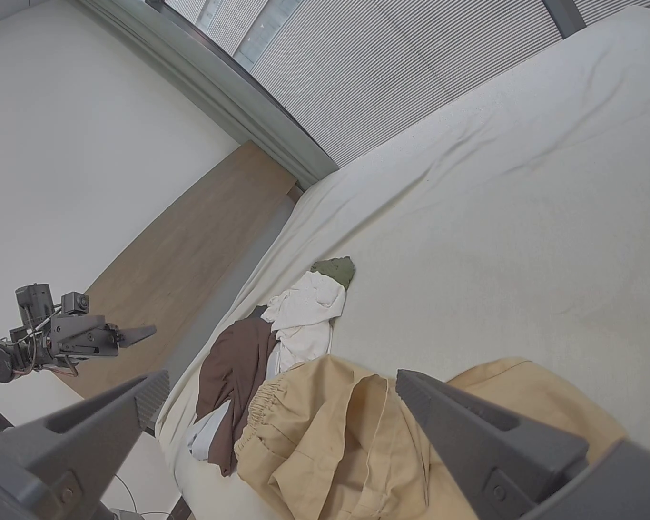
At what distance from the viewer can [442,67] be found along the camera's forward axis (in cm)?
87.9

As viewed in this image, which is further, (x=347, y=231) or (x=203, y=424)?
(x=347, y=231)

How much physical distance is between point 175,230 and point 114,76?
1.056 m

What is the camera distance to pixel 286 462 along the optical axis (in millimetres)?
223

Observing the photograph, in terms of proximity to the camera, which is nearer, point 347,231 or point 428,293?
point 428,293

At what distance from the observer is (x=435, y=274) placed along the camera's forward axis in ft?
1.303

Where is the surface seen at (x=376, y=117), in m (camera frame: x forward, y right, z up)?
(1.150, 0.283, 0.716)

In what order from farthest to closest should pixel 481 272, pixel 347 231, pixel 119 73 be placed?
pixel 119 73 > pixel 347 231 > pixel 481 272

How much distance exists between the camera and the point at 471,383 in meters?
0.226

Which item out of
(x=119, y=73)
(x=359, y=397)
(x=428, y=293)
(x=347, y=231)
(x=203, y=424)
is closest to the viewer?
(x=359, y=397)

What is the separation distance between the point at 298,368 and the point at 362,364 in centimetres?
10.2

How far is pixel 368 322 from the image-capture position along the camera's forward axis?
0.430 m

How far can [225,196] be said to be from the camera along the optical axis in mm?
1126

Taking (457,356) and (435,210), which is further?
(435,210)

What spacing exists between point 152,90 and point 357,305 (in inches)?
62.24

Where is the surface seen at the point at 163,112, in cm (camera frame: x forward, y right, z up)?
(105.1, -87.5, 83.0)

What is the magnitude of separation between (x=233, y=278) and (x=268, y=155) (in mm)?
789

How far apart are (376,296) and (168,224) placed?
0.907 meters

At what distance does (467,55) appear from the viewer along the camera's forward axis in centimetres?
80.3

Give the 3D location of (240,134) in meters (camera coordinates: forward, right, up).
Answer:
(1.313, -0.490, 0.753)

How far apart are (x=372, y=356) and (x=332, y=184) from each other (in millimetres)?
944

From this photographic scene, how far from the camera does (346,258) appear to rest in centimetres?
57.7

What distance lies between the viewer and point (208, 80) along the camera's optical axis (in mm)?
1036
